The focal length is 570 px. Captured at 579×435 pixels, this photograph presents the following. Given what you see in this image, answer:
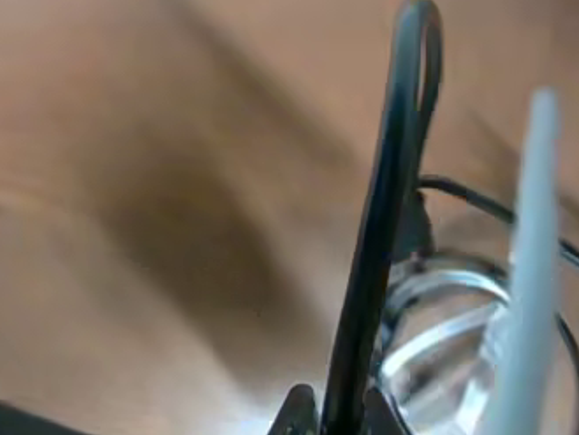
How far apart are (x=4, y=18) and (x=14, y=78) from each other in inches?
2.27

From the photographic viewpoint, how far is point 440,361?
36.1cm

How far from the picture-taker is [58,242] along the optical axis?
465 millimetres

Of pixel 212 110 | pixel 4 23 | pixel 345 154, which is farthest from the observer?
pixel 4 23

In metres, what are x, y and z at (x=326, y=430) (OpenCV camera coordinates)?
(0.005, 0.028, 0.075)

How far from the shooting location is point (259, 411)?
0.395m

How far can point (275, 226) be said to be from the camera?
1.334 ft

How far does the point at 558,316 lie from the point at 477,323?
49mm

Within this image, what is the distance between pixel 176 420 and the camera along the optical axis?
41.4 centimetres

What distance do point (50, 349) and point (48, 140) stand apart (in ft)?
0.555

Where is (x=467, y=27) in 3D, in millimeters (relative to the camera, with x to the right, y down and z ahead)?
(120, -128, 379)

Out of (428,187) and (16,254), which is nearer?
(428,187)

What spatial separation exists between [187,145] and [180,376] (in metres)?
0.171

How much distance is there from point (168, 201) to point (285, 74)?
0.129 m

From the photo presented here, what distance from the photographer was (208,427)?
1.331 ft

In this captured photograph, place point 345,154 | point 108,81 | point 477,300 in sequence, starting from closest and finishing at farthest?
1. point 477,300
2. point 345,154
3. point 108,81

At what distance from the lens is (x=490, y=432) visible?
343mm

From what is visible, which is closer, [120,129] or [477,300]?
[477,300]

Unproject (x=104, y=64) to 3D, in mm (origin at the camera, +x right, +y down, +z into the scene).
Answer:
(-148, -123, 470)

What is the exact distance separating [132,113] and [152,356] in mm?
188

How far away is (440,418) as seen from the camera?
1.174 ft

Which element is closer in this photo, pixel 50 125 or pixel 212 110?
pixel 212 110

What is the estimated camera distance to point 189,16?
450 millimetres
